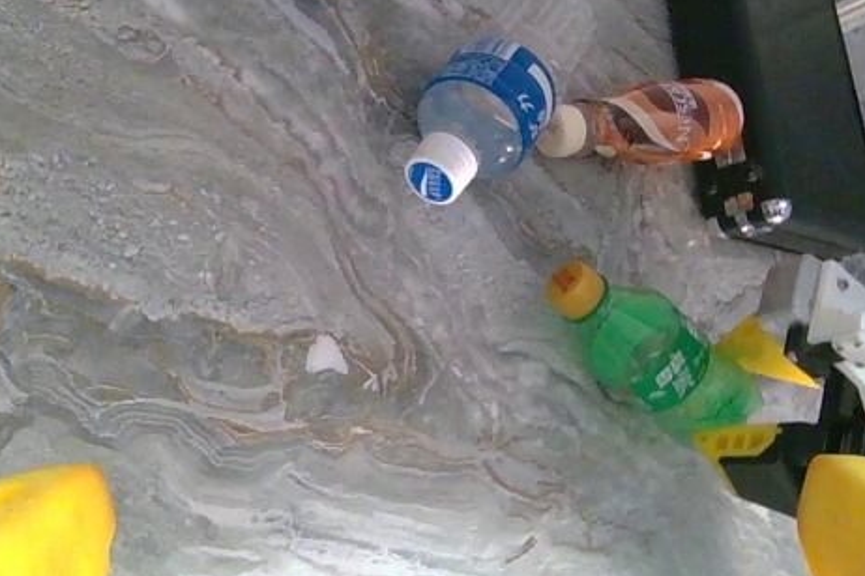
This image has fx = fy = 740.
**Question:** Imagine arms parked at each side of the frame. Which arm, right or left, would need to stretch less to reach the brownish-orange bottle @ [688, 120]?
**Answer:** right

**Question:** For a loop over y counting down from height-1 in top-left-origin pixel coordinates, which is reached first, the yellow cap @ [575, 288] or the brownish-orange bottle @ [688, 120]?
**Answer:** the yellow cap

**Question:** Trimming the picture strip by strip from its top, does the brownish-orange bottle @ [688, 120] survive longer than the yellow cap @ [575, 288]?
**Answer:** no

